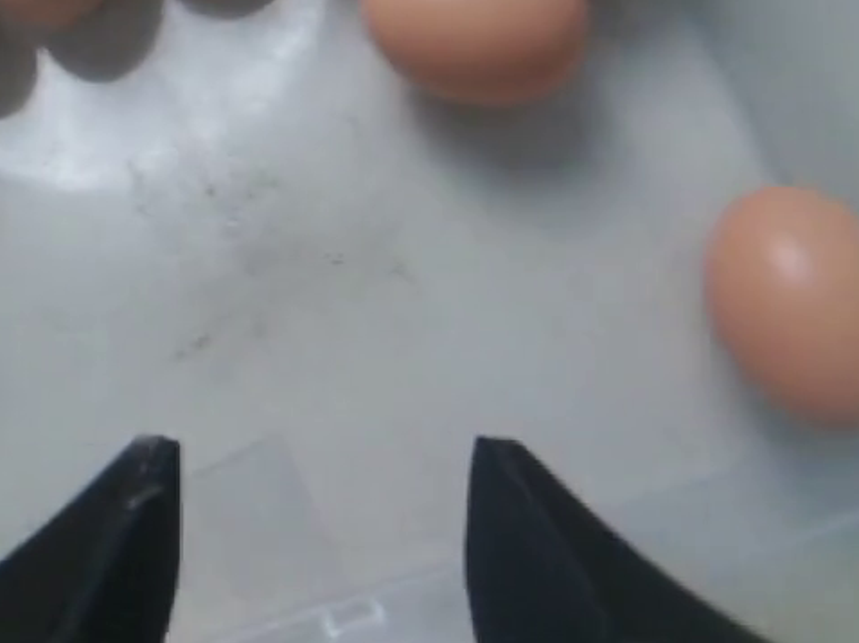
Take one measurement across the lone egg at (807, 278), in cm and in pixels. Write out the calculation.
True span: about 5.0 cm
Edge pixels: (807, 191), (807, 417)
Apparent span = 417 - 191 = 226 px
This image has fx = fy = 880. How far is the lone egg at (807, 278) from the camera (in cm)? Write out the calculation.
Distance = focal length * true span / apparent span = 880 * 5.0 / 226 = 19.5 cm
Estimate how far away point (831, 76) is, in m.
0.238
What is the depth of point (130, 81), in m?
0.255
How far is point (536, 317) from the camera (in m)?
0.240
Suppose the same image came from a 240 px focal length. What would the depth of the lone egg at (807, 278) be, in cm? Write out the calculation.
Distance = focal length * true span / apparent span = 240 * 5.0 / 226 = 5.3 cm
